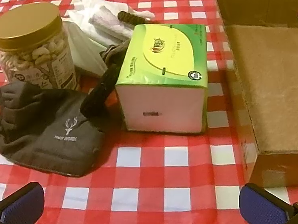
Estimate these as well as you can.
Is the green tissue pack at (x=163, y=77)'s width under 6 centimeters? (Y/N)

N

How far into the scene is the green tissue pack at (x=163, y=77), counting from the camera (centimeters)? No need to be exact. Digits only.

30

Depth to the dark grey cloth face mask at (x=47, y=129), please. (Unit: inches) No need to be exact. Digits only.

14

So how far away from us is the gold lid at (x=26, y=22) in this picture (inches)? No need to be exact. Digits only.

13

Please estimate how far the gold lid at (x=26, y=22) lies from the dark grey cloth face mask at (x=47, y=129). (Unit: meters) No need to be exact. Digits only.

0.13

